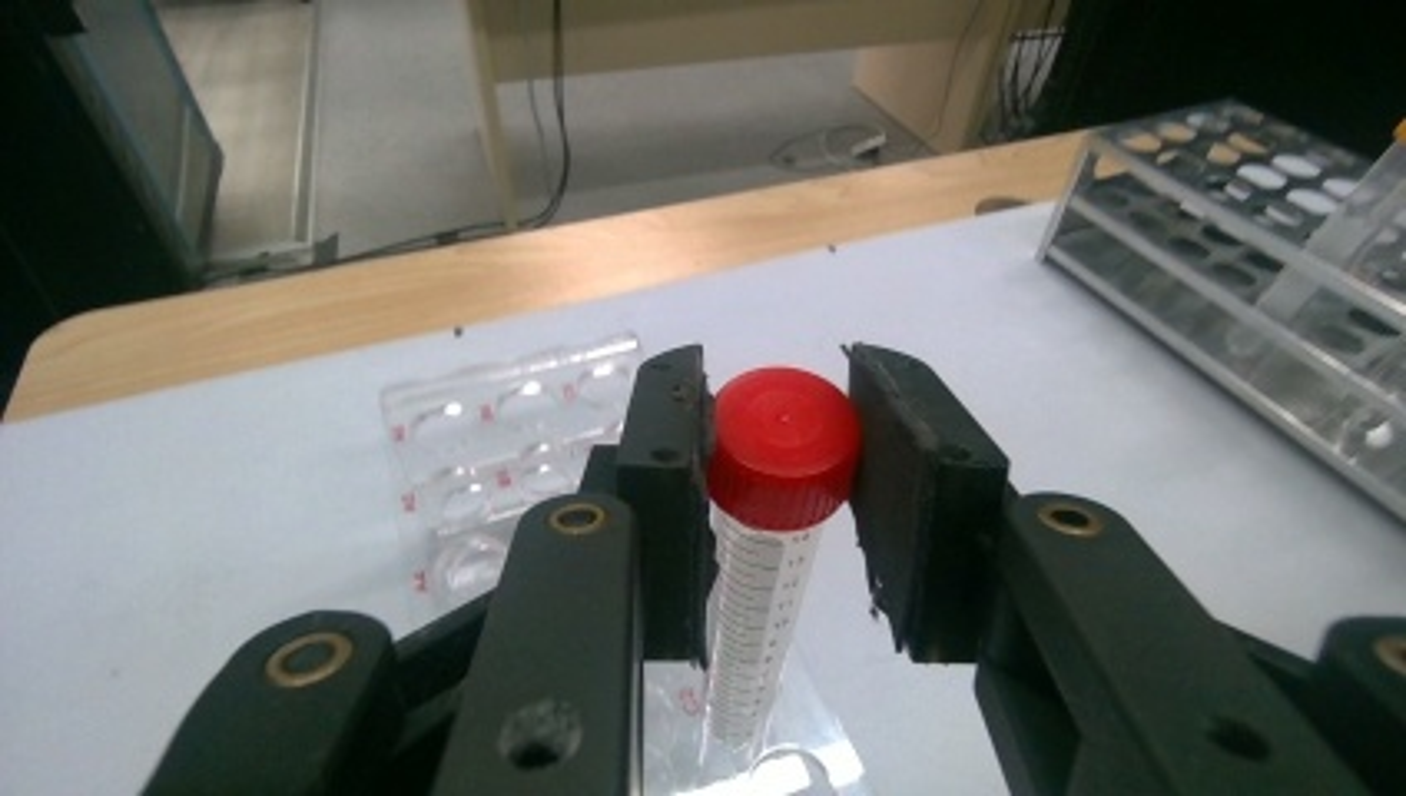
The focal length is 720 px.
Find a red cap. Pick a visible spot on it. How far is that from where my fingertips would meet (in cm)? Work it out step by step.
Where the fingertips would meet: pixel (766, 411), depth ≈ 11.2 cm
Red cap: pixel (784, 462), depth ≈ 8.2 cm
Forward = object depth - fingertip depth = 8.2 - 11.2 = -3.0 cm
Right of the fingertips ≈ -0.1 cm
Down from the fingertips ≈ 0.5 cm
Total distance = √(forward² + right² + down²) = √((-3.0)² + (-0.1)² + 0.5²) = 3.0 cm
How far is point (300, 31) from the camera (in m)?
2.465
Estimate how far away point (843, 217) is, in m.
0.455
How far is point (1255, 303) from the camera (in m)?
0.298
